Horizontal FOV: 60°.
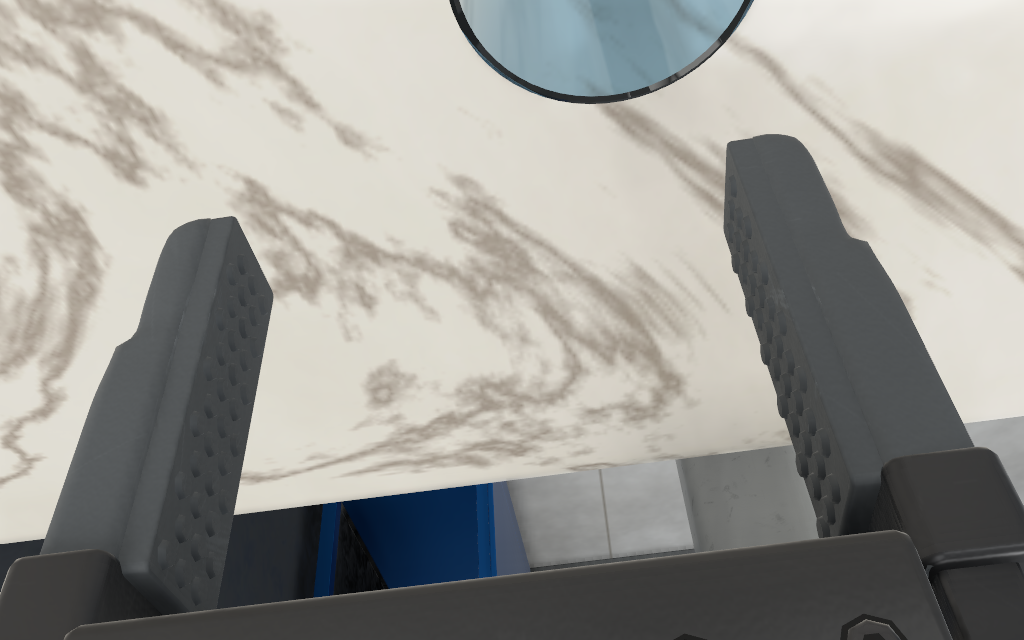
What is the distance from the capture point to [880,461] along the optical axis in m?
0.084

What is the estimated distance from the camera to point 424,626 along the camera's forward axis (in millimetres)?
69

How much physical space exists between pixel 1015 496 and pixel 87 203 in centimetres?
32.7

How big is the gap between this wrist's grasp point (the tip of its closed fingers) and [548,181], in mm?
207

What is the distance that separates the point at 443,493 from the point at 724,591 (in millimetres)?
1945

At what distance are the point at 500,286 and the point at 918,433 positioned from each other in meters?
0.291

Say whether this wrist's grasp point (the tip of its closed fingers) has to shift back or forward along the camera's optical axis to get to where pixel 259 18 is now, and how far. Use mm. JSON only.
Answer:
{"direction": "forward", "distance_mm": 150}

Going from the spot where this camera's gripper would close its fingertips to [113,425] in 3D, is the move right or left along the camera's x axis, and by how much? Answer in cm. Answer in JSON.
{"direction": "left", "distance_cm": 4.1}

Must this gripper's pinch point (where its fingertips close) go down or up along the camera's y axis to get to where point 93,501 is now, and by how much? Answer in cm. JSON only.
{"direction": "down", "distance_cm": 3.4}

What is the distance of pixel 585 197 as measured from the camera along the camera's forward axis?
339mm

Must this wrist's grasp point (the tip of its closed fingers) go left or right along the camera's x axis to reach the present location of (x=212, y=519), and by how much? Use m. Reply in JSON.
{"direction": "left", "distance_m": 0.031}

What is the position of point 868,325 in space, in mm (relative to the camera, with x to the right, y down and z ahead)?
(38, 1, 94)

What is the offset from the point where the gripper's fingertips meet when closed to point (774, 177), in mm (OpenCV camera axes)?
(37, -4, -16)

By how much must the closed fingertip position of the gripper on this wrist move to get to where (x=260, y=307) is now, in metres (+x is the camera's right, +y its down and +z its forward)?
(-0.033, 0.013, 0.001)

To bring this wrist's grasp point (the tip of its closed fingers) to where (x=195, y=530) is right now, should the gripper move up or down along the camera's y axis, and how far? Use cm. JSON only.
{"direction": "down", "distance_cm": 3.8}

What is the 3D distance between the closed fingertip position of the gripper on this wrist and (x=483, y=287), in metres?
0.242

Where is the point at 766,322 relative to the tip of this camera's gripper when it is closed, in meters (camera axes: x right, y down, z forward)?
(0.035, 0.015, -0.020)

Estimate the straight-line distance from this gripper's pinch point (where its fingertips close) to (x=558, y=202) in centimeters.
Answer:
21.4

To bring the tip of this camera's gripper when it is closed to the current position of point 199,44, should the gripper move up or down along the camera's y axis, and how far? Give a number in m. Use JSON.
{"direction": "up", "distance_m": 0.074}

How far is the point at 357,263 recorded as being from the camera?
1.174ft
